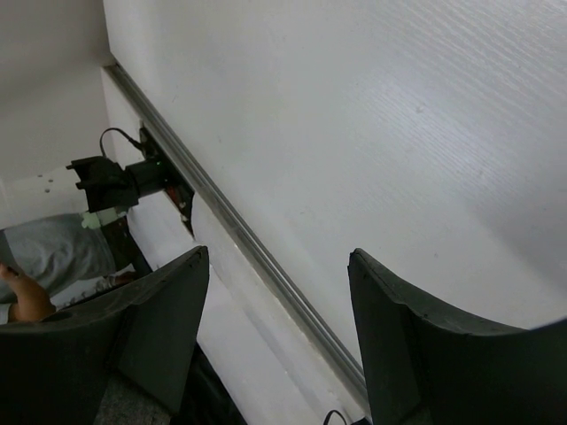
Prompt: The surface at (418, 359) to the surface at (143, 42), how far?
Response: 23.7 in

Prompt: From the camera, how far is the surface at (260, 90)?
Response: 13.8 in

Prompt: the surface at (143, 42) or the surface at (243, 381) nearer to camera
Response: The surface at (143, 42)

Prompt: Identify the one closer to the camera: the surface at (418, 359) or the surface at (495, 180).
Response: The surface at (418, 359)

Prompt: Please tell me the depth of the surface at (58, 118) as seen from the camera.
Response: 29.5 in

